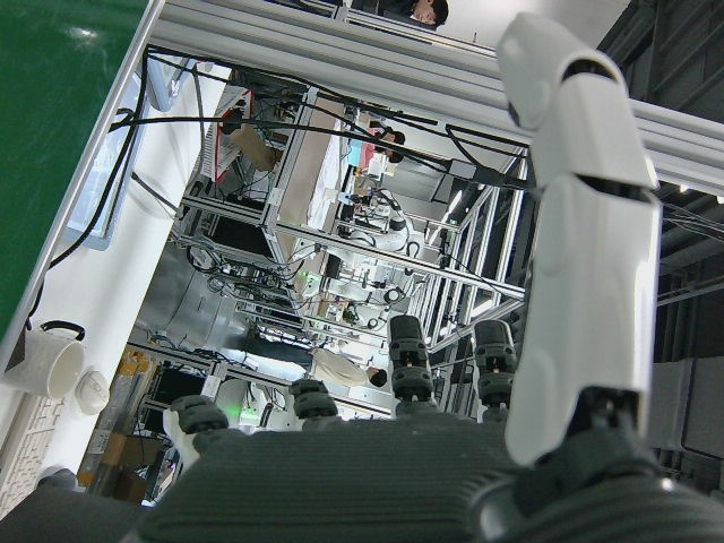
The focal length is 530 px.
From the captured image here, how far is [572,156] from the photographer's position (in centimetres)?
9.3

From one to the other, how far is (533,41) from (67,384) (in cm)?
82.4

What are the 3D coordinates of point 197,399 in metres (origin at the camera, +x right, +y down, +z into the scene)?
(-0.067, 0.051, 0.213)

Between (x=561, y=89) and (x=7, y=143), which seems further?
(x=7, y=143)

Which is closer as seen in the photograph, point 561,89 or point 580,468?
point 580,468

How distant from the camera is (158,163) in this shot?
40.62 inches

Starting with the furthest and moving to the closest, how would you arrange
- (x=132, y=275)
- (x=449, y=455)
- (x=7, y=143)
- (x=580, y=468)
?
(x=132, y=275) > (x=7, y=143) > (x=449, y=455) > (x=580, y=468)

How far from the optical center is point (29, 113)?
0.258 metres

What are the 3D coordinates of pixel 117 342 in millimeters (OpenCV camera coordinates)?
(-507, 138, 1078)

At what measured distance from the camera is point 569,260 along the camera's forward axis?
8.9cm

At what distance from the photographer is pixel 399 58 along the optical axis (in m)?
0.495

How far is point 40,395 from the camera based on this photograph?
0.720 m

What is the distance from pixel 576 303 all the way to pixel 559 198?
0.064ft

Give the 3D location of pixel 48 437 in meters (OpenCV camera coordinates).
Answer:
(-0.525, 0.270, 0.870)

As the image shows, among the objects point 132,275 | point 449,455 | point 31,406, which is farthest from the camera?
point 132,275

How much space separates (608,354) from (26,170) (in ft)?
0.943

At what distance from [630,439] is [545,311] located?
2.4 centimetres

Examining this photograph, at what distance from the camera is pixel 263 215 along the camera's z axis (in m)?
2.272

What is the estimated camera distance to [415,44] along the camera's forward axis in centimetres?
50.2

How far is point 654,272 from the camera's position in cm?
8.8

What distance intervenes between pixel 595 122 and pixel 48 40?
27.0cm

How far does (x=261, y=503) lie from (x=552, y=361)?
54mm

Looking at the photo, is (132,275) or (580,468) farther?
(132,275)
